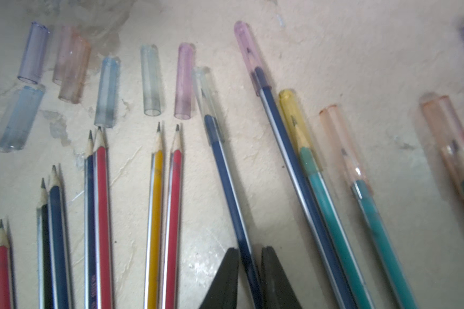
L/R offset to the red striped pencil at x=102, y=225 from the tips? A rough figure will do.
Left by 95mm

What's the approach distance from the fingertips to the red striped pencil at x=102, y=225? A rough figure will do.
21mm

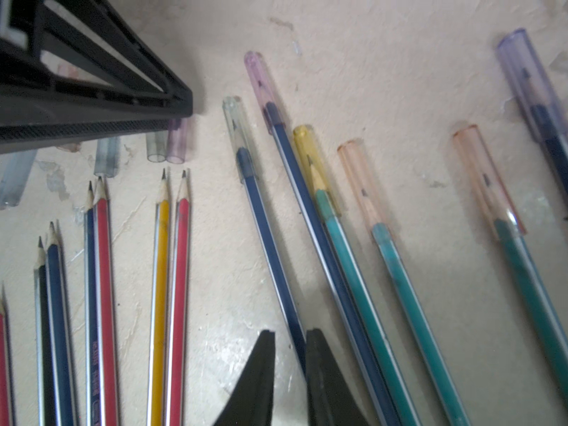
L/R offset to the cap at x=523, y=68 from the tips? A rough figure will do.
Right by 100mm

What's the approach distance from the fingertips to the red striped pencil at x=101, y=216? A rough figure will do.
64mm

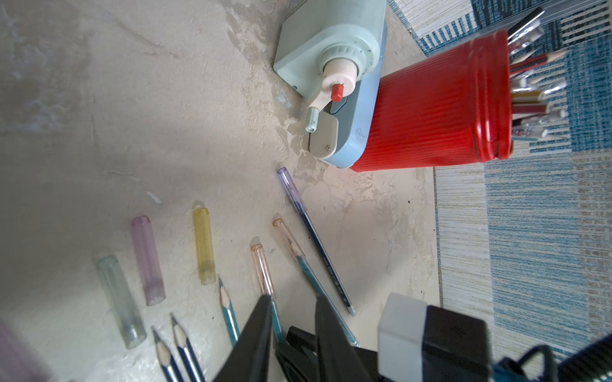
L/R offset to the blue pen at x=287, y=183 from the tips? A rough figure will do.
Left by 8mm

What's the approach distance from the fingertips to the blue pen at x=287, y=183? A rough figure will do.
117mm

